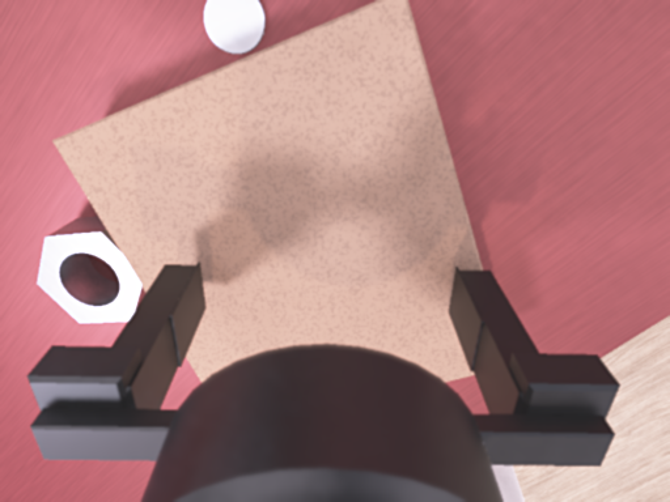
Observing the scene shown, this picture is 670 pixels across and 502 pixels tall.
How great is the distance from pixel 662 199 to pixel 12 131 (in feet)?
0.812

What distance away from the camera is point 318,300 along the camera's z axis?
164 millimetres

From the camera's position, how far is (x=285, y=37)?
0.509 feet

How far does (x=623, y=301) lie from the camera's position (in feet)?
0.618

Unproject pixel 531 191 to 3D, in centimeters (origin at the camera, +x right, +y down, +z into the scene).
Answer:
(7.4, -2.2, 17.2)

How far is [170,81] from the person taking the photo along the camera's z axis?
6.46 inches

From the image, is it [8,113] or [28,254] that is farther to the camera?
[28,254]

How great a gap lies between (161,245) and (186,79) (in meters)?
0.060

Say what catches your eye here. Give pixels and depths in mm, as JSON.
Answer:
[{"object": "coin", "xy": [234, 24], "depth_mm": 153}, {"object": "nut", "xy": [83, 277], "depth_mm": 191}, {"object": "box", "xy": [296, 195], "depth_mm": 148}]

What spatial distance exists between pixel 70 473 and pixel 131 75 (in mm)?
225

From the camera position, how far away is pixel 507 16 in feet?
0.486

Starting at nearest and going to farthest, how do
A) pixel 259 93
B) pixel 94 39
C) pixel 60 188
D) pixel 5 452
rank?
1. pixel 259 93
2. pixel 94 39
3. pixel 60 188
4. pixel 5 452

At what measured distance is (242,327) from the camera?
0.563ft

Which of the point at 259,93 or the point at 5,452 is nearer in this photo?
the point at 259,93

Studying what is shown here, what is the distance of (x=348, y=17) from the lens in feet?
0.411

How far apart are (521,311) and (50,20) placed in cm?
21.0

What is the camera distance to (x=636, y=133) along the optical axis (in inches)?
6.32

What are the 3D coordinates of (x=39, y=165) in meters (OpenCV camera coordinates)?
(-0.117, -0.034, 0.181)
